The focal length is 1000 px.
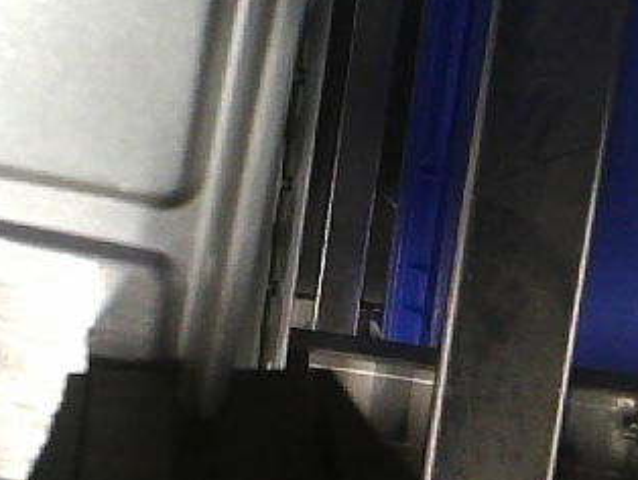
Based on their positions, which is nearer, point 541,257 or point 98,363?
point 98,363

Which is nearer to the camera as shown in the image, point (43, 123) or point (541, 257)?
point (43, 123)

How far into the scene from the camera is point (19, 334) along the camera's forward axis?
11.6 cm

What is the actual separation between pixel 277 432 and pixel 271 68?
1.51 inches

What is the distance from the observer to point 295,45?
0.109 m

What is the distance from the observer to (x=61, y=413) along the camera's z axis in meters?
0.102

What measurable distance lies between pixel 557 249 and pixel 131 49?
7.96 inches

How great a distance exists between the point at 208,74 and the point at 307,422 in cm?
3.8

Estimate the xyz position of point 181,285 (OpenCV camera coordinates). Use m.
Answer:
(-0.016, 0.005, 0.114)

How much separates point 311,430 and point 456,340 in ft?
0.631

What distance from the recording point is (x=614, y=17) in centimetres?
28.4

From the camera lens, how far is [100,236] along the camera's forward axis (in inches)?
4.44

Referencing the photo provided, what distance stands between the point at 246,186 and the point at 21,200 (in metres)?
0.026

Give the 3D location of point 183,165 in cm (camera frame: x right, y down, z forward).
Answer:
(-1.5, -0.8, 11.1)

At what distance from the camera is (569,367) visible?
29.5 cm

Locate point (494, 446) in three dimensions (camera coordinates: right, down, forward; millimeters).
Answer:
(48, 57, 292)

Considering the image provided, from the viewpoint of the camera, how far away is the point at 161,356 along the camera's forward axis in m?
0.115

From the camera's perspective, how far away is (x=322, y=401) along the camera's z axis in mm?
104

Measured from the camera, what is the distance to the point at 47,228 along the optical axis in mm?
112

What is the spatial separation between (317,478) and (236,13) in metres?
0.048
